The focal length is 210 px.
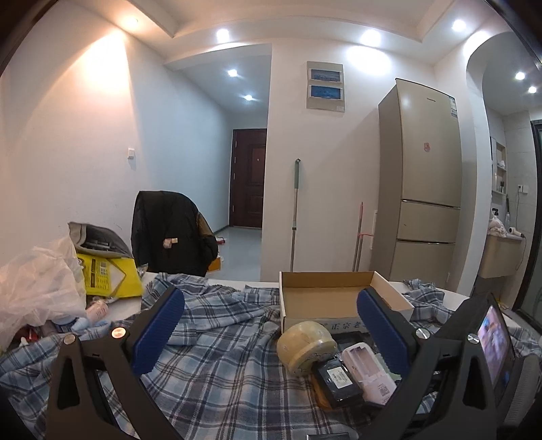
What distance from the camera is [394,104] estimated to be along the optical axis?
1038 mm

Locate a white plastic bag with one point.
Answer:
(37, 291)

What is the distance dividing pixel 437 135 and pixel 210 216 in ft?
11.433

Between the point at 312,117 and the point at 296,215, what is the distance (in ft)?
2.732

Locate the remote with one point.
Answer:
(367, 369)

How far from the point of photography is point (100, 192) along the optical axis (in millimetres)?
1261

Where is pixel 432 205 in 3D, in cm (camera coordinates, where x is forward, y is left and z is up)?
(103.4, -102.9, 14.8)

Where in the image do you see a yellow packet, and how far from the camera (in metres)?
(105, 274), 0.369 metres

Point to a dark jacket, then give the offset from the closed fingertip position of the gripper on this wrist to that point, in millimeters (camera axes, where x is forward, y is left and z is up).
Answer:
[169,233], offset (1190, 703, -2)

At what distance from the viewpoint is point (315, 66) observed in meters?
1.403

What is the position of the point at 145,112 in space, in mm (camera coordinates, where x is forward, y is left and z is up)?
(1604, 1292, 1192)

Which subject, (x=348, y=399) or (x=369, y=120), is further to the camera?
(x=369, y=120)

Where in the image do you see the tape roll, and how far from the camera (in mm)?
(306, 342), 214 mm

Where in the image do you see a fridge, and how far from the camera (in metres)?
(423,189), 1.029 metres

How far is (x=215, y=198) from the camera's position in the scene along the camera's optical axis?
3746 millimetres

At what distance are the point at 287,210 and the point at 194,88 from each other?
2.407m

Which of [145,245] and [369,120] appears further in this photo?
[369,120]

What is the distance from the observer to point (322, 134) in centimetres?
153.5

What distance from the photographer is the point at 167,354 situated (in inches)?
9.20

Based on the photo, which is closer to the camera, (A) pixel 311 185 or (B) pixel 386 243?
(B) pixel 386 243

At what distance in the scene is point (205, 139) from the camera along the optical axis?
3.076 meters

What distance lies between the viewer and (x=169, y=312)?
8.7cm

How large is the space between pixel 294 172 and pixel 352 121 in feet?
2.213
